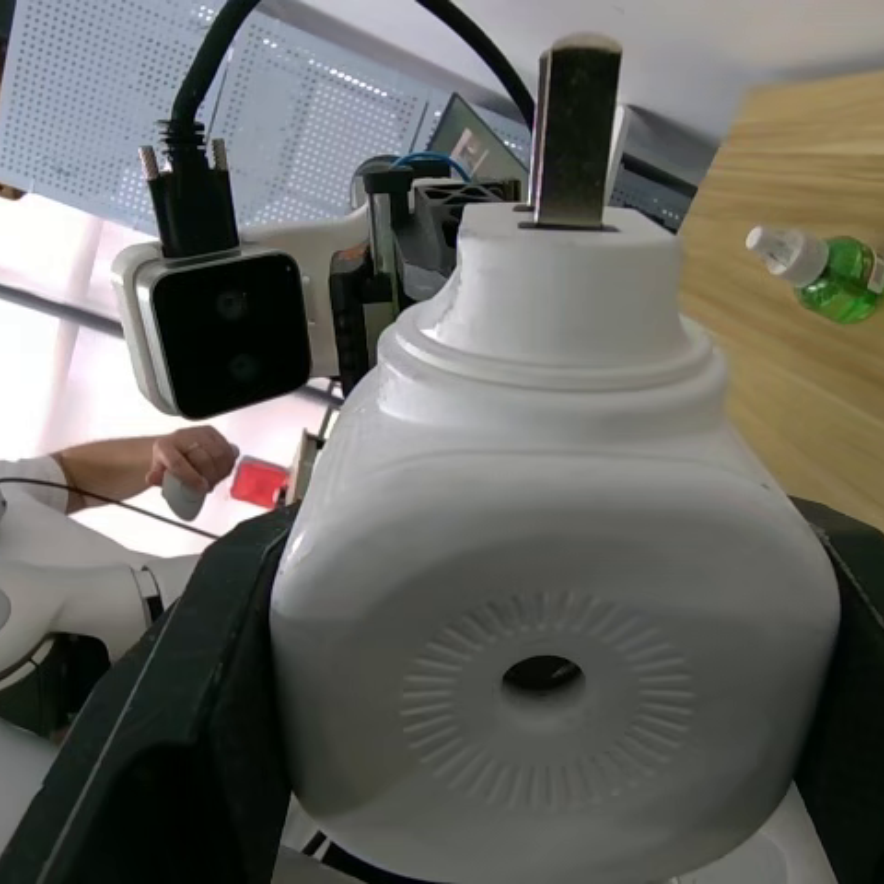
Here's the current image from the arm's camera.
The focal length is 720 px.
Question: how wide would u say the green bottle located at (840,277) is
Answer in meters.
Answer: 0.039 meters.

